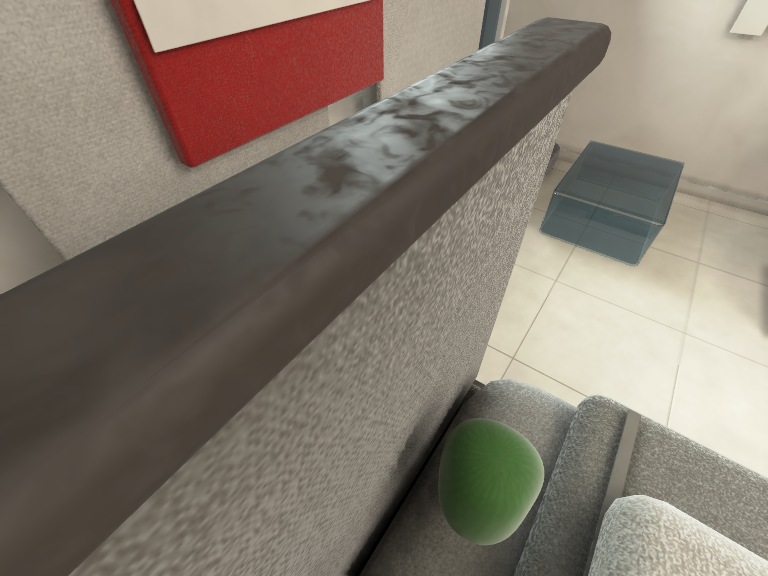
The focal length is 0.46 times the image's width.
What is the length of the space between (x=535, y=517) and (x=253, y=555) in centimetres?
58.6

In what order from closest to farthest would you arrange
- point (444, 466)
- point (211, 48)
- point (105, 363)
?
1. point (105, 363)
2. point (444, 466)
3. point (211, 48)

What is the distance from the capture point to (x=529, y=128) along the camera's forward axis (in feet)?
1.262

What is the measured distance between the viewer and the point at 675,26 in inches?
83.56

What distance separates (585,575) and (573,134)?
2.943 metres

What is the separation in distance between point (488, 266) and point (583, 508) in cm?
46.4

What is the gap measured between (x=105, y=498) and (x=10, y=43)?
38.96 inches

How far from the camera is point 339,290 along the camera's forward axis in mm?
204

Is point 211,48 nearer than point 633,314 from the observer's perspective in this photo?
Yes

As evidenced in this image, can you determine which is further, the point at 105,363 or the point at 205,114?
the point at 205,114

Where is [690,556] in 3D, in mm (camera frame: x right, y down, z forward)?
(413, 362, 493)

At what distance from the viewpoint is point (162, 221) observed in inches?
8.05

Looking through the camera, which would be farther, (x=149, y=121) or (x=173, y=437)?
(x=149, y=121)

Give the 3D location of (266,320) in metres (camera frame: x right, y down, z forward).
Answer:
(-0.054, 0.015, 0.167)

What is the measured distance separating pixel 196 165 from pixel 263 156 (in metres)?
0.296

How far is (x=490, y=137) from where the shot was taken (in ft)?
0.998

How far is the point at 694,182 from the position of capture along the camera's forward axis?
2499 mm

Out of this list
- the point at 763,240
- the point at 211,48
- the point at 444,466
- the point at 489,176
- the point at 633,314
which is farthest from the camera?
the point at 763,240

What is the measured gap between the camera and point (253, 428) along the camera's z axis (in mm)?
228

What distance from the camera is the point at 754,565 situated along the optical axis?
0.491 m

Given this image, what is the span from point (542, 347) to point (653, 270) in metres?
0.913

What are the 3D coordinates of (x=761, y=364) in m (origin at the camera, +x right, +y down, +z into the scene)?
(1.651, 0.335, 1.601)

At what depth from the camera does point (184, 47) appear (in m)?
0.873
